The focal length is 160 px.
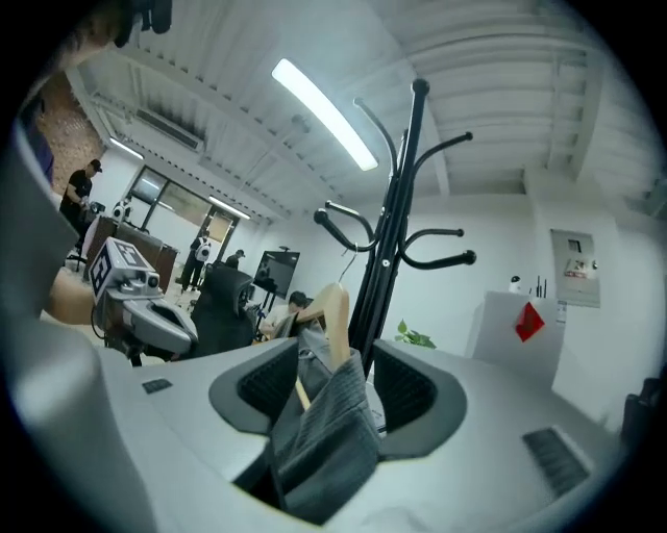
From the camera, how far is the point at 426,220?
1574 millimetres

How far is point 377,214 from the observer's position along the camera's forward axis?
82.32 inches

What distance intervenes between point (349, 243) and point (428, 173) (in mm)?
1930

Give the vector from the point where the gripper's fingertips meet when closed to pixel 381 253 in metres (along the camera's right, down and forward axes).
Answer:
(0.081, -0.071, 0.139)

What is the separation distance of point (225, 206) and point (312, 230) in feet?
8.194

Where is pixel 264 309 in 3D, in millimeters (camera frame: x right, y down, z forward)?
(-1243, 783, 2539)

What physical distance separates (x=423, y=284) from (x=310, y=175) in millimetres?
2075

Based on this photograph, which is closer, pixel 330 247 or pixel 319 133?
pixel 319 133

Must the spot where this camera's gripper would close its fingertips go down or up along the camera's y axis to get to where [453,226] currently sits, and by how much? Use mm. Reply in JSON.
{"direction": "up", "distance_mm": 441}

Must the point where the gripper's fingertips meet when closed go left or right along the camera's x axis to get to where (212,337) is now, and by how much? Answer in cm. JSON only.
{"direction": "left", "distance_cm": 49.3}

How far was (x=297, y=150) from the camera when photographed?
1.819 meters

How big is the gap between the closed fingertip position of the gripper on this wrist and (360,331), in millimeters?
133

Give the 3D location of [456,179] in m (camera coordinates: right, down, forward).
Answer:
(1.370, -0.966, 1.390)

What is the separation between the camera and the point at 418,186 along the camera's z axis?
5.800ft

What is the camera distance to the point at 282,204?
352.4 centimetres

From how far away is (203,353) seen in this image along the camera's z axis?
477 millimetres

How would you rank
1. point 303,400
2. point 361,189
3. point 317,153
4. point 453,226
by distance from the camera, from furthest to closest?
point 361,189 → point 317,153 → point 453,226 → point 303,400

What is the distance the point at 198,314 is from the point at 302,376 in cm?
73.9

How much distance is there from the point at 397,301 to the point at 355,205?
1.687m

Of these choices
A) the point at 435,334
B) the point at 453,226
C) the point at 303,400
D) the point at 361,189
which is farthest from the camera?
the point at 361,189

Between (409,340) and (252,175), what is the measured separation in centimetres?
349.3

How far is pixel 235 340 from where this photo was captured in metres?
0.469

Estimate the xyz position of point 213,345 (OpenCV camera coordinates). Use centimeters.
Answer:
(-48.1, 31.6, 48.5)

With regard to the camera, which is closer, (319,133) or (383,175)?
(319,133)

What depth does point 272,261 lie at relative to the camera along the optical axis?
2644 millimetres

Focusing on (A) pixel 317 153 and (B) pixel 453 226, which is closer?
(B) pixel 453 226

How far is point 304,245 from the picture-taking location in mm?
2916
